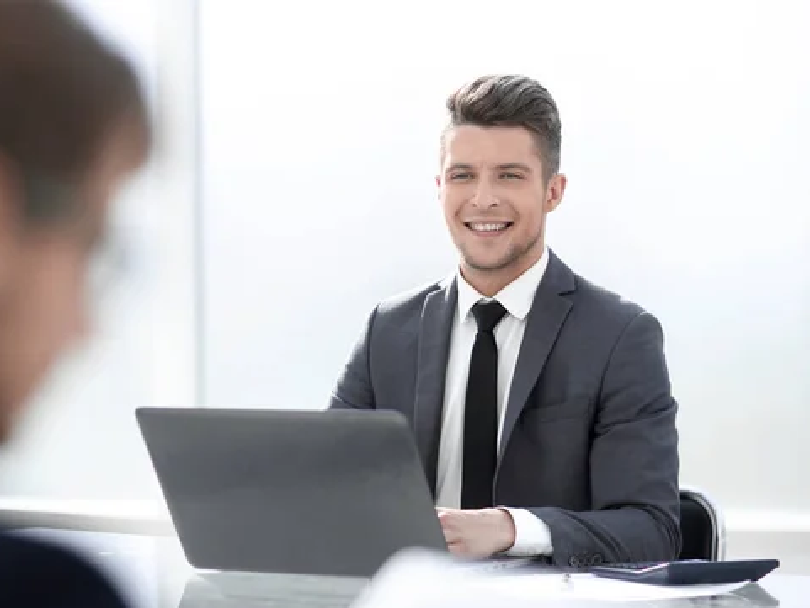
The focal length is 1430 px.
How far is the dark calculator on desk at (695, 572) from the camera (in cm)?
225.0
